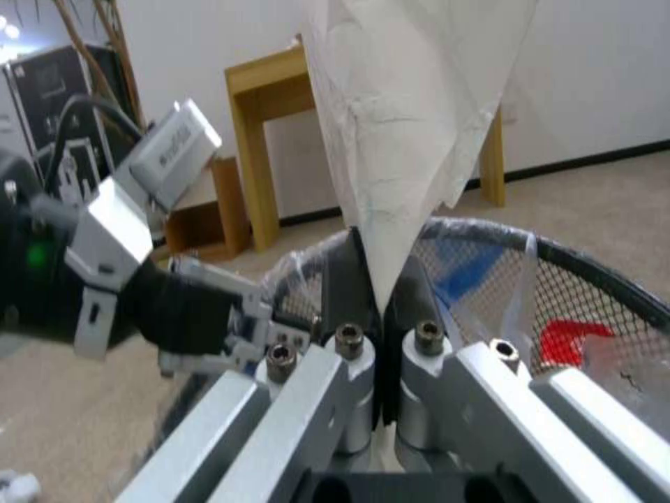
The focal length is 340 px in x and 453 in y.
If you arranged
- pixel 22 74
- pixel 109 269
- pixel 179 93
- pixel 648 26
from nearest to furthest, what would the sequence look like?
pixel 109 269
pixel 648 26
pixel 179 93
pixel 22 74

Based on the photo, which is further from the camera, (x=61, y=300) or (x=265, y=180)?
(x=265, y=180)

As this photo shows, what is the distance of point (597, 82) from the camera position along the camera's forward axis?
187.5cm

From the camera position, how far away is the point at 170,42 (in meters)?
2.27

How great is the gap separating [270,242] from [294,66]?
0.77 metres

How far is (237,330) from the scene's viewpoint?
7.13 inches

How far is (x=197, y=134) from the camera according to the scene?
198mm

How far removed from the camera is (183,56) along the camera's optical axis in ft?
7.43

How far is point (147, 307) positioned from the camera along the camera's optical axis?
0.534 ft

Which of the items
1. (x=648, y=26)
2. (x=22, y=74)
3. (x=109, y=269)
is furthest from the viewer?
(x=22, y=74)

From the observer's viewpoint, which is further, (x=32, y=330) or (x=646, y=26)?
(x=646, y=26)

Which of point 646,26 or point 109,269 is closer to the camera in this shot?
point 109,269

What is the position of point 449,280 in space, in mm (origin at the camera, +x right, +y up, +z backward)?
(68, -13, -204)

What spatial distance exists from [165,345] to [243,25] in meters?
2.32

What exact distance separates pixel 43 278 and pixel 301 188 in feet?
7.32

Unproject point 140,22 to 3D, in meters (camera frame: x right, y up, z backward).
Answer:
(-1.328, 1.173, -2.285)

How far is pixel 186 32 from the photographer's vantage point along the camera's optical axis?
222.5 centimetres

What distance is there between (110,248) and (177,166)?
4.9 cm

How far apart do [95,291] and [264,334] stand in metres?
0.08

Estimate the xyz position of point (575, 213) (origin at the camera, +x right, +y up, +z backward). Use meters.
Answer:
(0.970, 0.117, -1.360)

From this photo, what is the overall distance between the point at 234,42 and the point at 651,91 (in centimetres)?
241.2

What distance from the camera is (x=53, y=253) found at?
15.9cm

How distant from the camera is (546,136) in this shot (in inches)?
78.05
